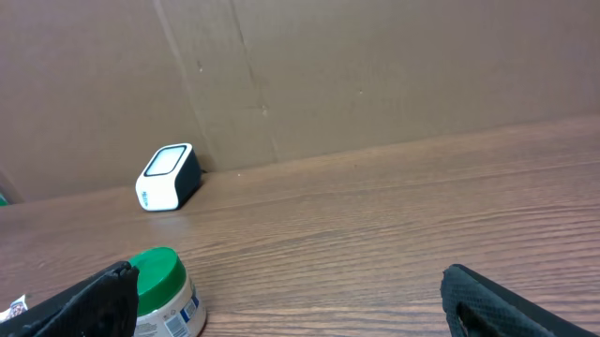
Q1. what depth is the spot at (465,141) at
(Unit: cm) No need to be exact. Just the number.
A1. 54

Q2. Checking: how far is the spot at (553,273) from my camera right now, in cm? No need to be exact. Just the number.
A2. 28

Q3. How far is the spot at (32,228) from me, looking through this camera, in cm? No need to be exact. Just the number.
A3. 64

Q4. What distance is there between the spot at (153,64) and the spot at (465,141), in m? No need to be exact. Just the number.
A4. 0.61

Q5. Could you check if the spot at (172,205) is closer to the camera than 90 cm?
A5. Yes.

